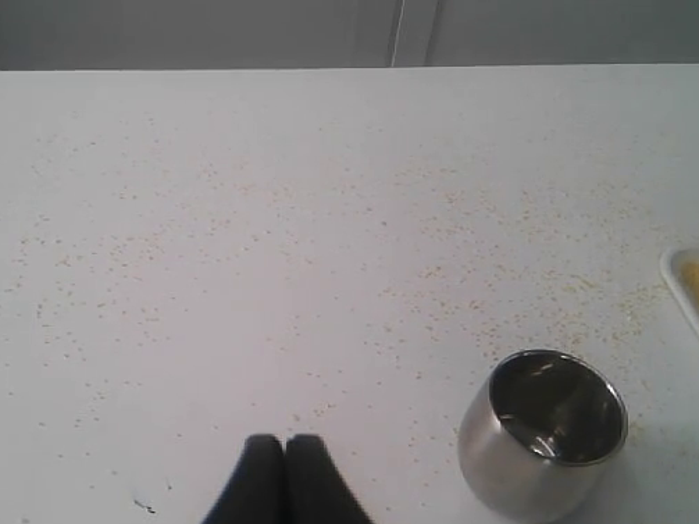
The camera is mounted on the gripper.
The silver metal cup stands 0.072 meters high.
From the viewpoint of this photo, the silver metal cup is 0.394 meters away.
